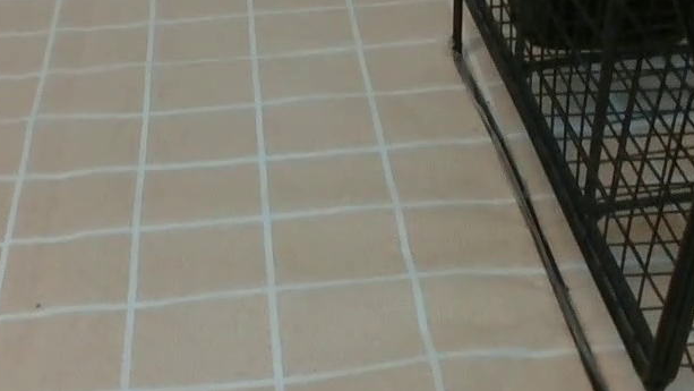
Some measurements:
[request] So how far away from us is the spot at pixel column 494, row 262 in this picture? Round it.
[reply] 14 inches
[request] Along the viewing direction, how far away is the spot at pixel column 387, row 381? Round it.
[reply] 12 inches
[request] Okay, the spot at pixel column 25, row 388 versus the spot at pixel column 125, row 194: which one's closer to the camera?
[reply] The spot at pixel column 25, row 388
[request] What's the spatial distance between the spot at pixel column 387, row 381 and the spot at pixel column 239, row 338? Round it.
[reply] 2 inches
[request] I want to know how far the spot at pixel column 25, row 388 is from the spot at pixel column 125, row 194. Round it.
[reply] 4 inches
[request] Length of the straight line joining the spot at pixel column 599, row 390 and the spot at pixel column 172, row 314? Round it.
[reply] 5 inches
